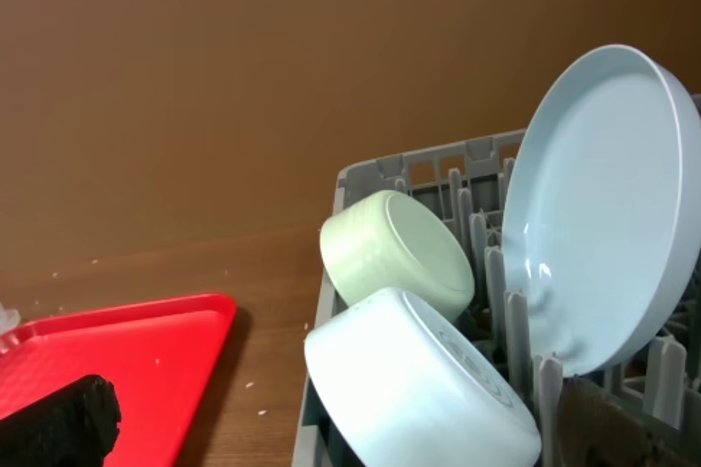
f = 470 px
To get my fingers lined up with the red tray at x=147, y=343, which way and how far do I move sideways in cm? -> 18.9 centimetres left
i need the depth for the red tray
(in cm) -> 46.7 centimetres
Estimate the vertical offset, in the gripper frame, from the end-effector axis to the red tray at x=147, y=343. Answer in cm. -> 22.8 centimetres down
